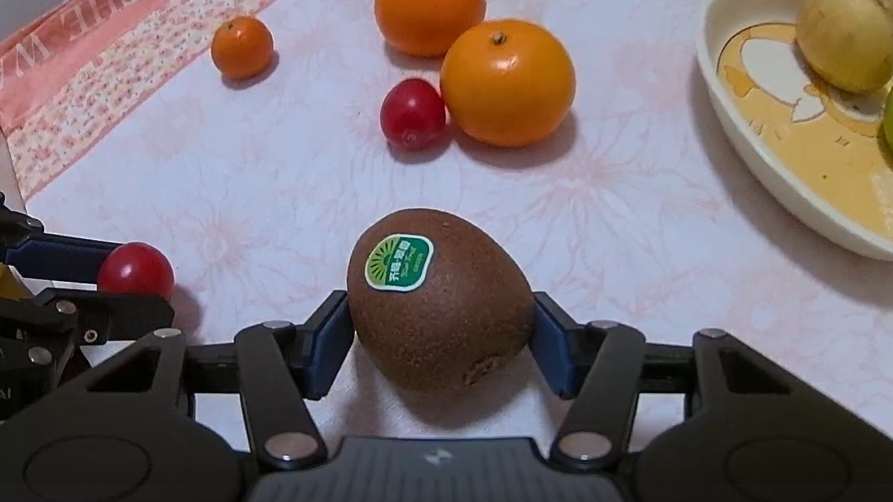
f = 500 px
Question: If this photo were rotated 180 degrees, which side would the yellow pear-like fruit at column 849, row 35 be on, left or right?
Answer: left

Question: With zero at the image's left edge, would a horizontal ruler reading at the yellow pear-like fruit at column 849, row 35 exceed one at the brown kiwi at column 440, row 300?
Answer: yes

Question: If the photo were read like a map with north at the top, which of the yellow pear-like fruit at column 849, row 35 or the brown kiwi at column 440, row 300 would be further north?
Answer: the yellow pear-like fruit

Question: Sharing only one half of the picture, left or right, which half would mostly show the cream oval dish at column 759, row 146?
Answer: right

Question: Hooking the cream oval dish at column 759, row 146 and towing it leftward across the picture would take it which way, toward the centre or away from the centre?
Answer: toward the centre

